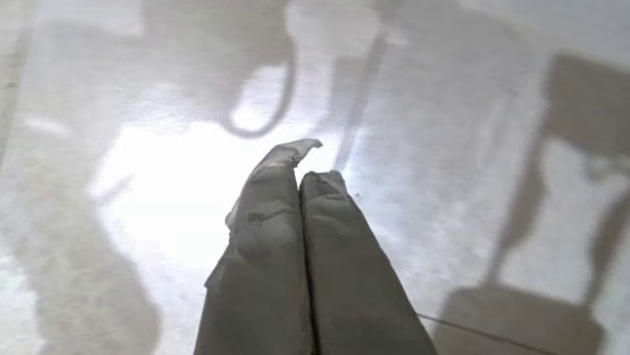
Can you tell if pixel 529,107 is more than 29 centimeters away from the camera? yes
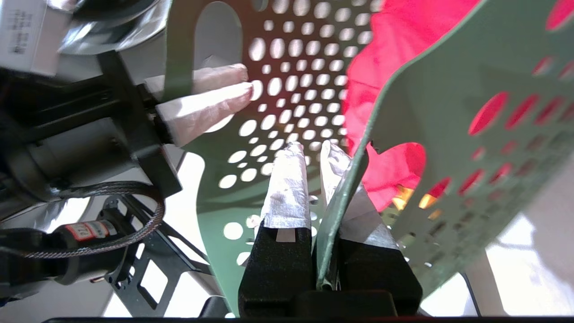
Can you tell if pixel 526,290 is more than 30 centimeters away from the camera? yes
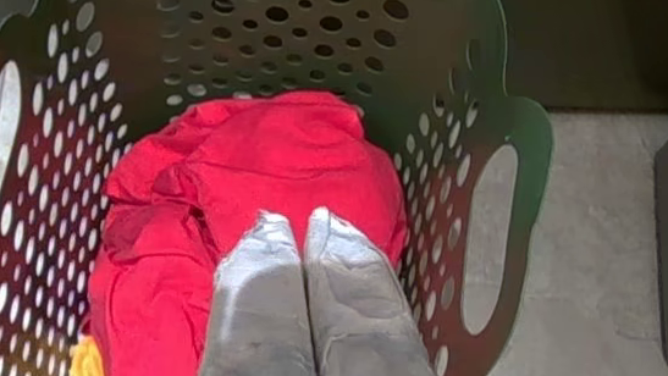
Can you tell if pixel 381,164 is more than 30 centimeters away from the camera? yes
